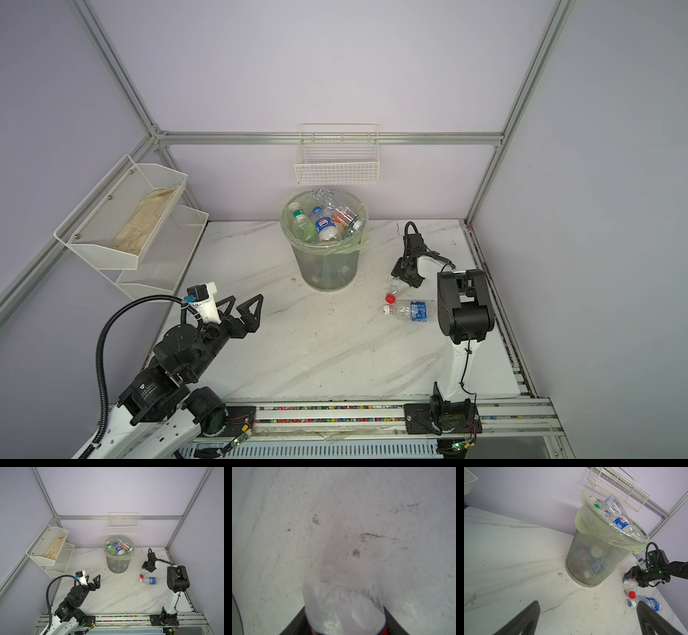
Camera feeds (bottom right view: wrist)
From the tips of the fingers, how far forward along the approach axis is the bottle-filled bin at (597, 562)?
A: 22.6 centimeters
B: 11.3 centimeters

A

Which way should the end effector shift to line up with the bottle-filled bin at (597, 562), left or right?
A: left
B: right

B

